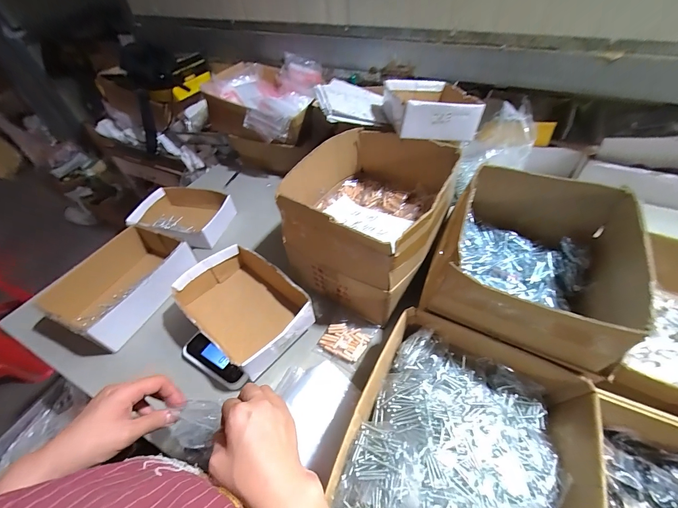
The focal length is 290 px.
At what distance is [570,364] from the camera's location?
0.406m

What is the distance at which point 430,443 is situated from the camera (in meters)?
0.368

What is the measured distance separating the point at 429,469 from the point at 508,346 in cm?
20.7

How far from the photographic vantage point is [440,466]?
35.2cm

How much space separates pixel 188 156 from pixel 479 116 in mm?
1016

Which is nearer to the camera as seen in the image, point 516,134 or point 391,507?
point 391,507

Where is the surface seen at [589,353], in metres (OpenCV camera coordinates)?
(0.327, 0.130, 0.380)

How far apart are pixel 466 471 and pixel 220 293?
0.515m

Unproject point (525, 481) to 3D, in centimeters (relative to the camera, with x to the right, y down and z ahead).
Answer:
(23.0, 28.0, 35.9)

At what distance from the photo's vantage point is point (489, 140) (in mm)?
814

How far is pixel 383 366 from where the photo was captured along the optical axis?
454mm

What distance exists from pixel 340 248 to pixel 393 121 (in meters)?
0.394

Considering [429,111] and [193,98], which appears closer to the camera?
[429,111]

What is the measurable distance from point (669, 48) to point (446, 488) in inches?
37.19

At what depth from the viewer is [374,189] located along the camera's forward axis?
29.29 inches

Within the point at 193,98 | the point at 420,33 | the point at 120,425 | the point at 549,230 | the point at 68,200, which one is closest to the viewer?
the point at 120,425

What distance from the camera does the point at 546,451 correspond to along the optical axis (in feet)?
1.284

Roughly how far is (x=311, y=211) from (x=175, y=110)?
96.8 cm

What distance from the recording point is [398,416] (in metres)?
0.401

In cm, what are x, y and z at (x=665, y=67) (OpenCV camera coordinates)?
(71.6, -40.9, 63.7)

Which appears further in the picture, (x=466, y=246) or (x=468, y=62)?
(x=468, y=62)

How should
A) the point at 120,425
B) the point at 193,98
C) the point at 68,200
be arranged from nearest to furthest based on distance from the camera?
the point at 120,425 → the point at 193,98 → the point at 68,200

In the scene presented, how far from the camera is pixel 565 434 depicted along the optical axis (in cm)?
40.1
